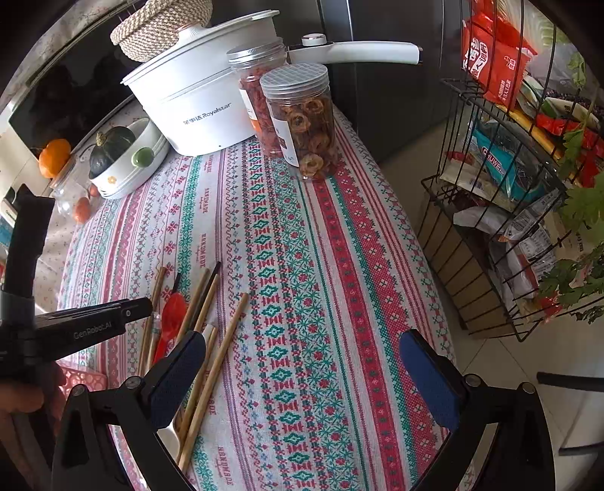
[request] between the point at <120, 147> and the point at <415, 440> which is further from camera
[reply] point at <120, 147>
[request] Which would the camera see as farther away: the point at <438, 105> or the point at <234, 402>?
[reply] point at <438, 105>
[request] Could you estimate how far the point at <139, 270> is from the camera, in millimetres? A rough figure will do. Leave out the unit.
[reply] 239
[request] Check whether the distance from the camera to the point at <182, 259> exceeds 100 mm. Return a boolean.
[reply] true
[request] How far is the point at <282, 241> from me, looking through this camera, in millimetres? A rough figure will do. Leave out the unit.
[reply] 218
